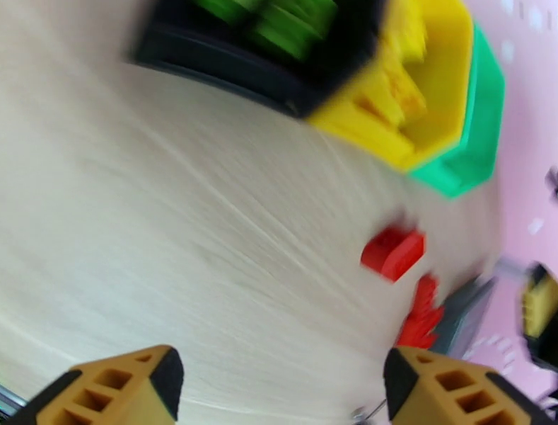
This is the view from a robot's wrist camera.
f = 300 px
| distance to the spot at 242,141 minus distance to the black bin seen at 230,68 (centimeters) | 6 |
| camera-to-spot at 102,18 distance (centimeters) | 12 |
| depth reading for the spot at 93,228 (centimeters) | 16 |
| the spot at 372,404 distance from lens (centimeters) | 47 |
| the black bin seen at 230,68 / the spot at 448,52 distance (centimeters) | 21 |
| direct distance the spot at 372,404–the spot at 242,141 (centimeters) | 55 |
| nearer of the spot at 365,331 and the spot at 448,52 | spot at 448,52 |
